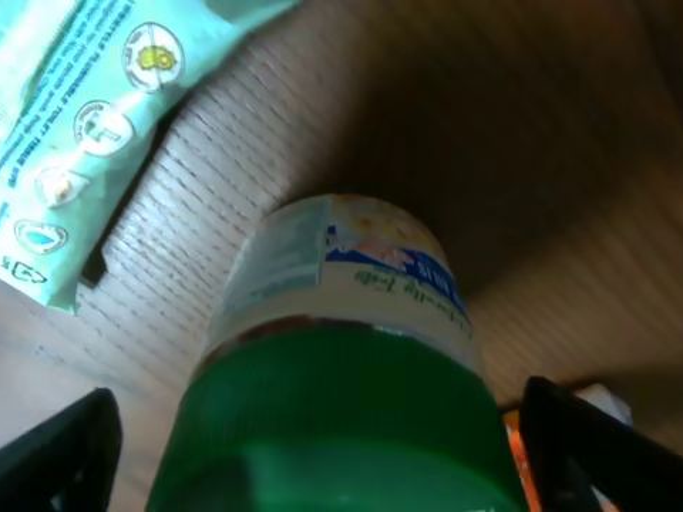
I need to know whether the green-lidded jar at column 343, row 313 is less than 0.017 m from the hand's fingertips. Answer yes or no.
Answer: no
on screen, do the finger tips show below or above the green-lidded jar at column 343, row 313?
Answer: below
